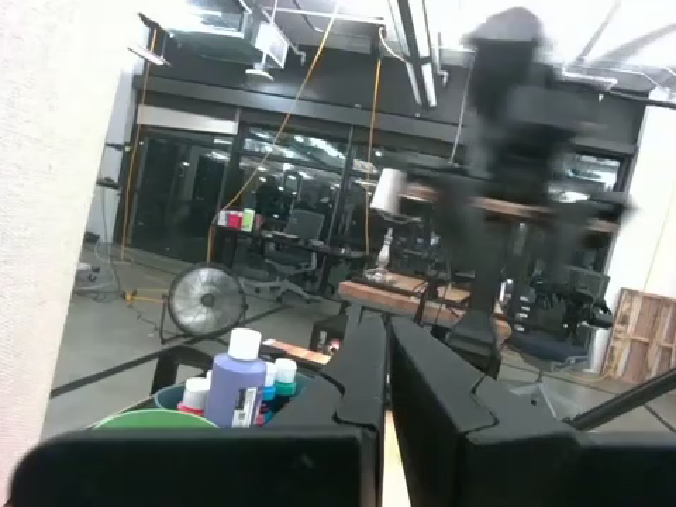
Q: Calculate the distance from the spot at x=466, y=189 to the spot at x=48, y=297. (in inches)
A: approx 17.1 inches
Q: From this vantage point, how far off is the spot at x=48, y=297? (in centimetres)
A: That's 48.3 centimetres.
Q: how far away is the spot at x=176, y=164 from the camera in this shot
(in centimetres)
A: That's 475.6 centimetres.
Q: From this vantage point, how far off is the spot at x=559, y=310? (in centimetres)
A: The depth is 202.6 centimetres.
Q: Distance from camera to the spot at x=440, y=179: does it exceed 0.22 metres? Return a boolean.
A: True
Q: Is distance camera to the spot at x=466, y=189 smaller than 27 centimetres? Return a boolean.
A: False
